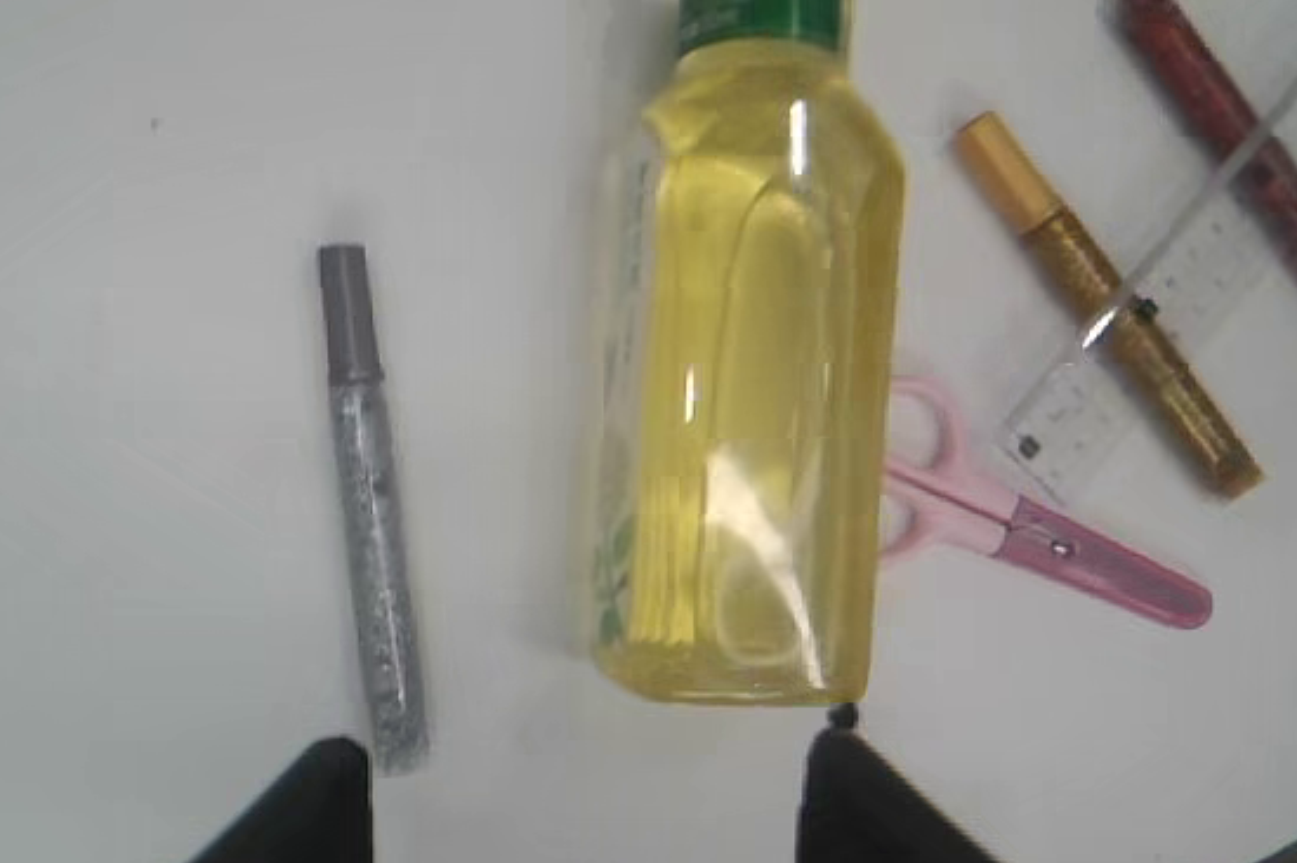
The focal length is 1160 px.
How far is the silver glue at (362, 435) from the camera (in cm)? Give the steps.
True size: about 12.9 cm
Opposite edges: (339, 243), (403, 769)
Size in pixels = sqrt((403 - 339)^2 + (769 - 243)^2) = 530 px
Distance from the camera = focal length * true size / size in pixels = 1160 * 12.9 / 530 = 28.2 cm
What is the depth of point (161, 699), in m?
0.285
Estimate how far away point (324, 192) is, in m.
0.285
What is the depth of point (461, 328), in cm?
29.3
